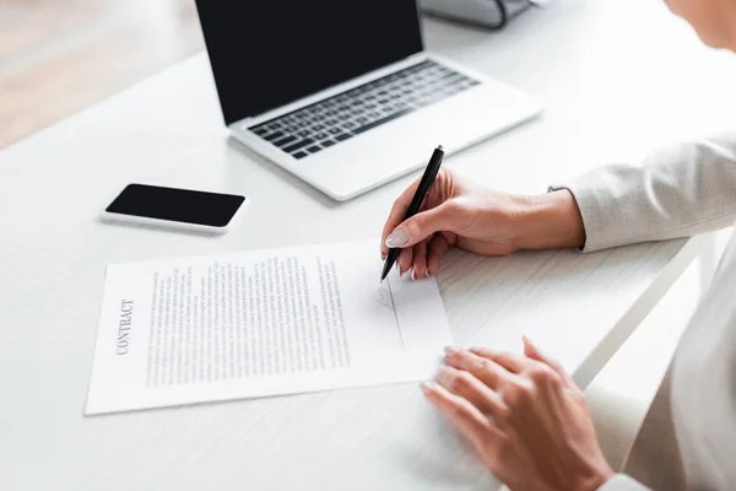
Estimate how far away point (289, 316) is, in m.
0.788
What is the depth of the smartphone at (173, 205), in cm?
95.8
